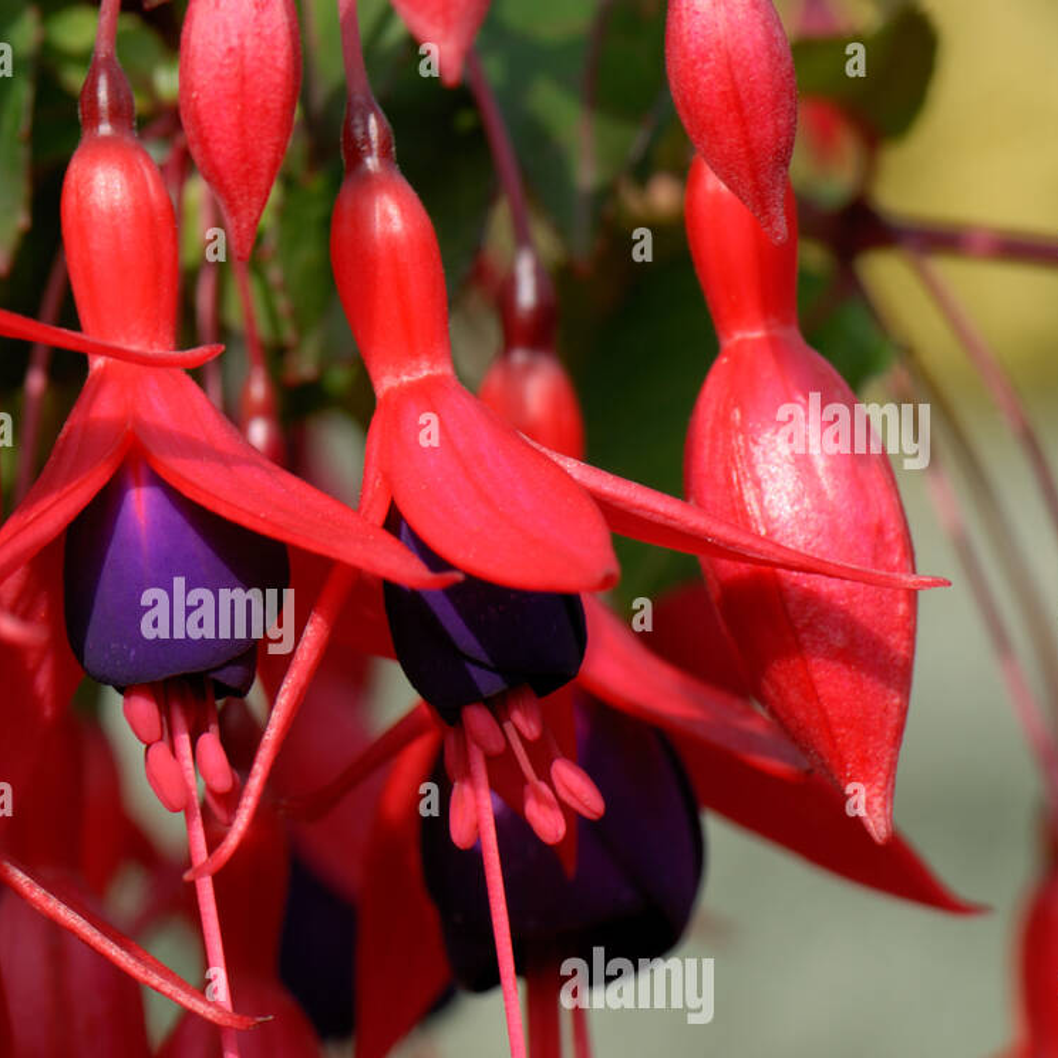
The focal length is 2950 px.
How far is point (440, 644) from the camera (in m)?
0.15
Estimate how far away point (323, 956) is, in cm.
22.2
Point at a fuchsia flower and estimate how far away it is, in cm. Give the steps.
Pixel: (802, 508)
Edges: (697, 158), (880, 841)
Apparent size = sqrt((880 - 697)^2 + (841 - 158)^2) = 707 px
True size ≈ 3.9 cm
Distance = focal length * true size / apparent size = 2950 * 3.9 / 707 = 16.3 cm
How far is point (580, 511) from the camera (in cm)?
14.9
